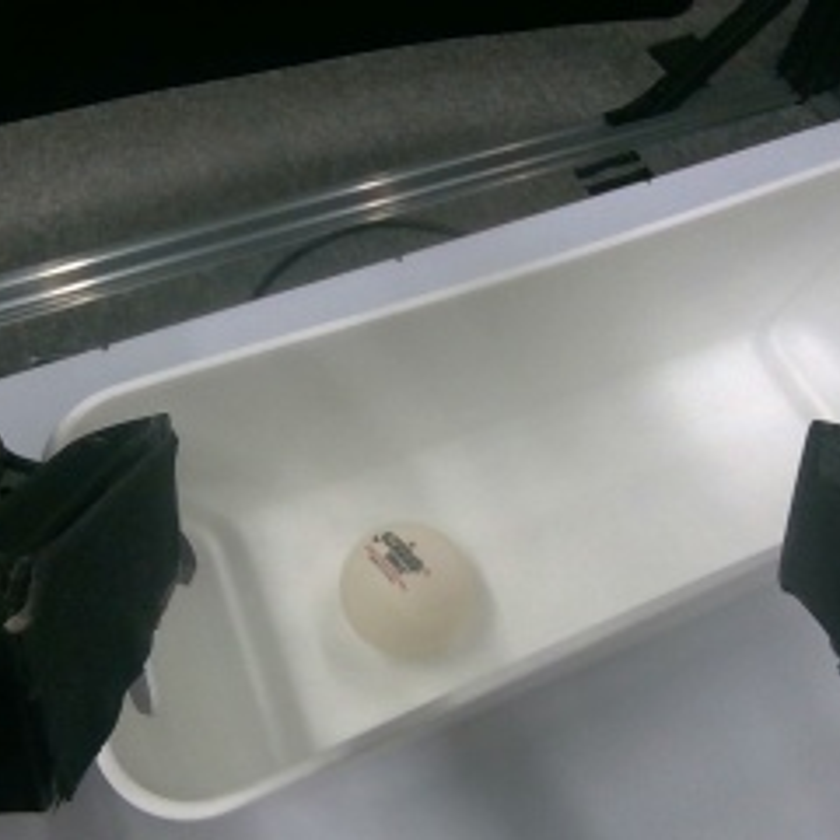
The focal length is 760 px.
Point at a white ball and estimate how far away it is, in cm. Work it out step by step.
Position in the image: (407, 579)
Endpoints: (360, 542), (457, 639)
Size in pixels = √((457 − 360)² + (639 − 542)²) = 137 px
Physical size ≈ 4.5 cm
Depth = focal length × physical size / size in pixels = 760 × 4.5 / 137 = 25.0 cm
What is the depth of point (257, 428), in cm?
21.9
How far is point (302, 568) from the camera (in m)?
0.259
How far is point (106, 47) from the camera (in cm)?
114.8
